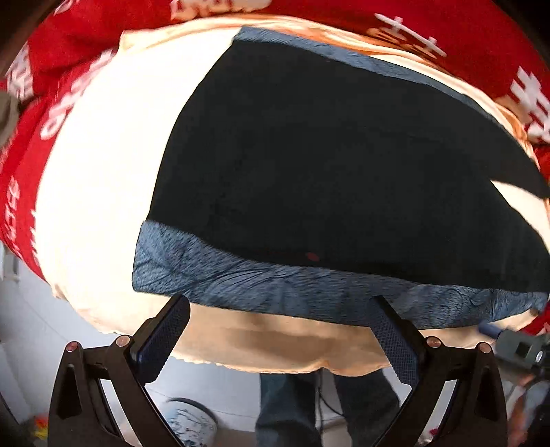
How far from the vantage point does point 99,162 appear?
0.237 m

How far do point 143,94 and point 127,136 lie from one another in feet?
0.317

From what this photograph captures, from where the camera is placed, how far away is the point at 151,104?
0.845 ft

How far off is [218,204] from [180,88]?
23.9cm

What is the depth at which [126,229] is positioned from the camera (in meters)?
0.229

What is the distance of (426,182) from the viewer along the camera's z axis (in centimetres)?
18.2

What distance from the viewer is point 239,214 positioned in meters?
0.211

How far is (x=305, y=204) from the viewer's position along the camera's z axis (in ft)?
0.676

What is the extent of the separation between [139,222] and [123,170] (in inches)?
3.48

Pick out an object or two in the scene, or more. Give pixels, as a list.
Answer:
- white printed mug (189,423)
- cream-covered table (93,206)

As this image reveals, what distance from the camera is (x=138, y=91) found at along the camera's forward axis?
261 mm

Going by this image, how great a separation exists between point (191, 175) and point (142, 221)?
0.292ft

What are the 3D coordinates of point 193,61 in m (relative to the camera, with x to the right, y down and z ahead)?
(-0.156, -0.328, 0.281)

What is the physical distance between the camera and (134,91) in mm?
261

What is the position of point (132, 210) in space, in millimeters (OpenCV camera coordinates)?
(-188, -30, 232)
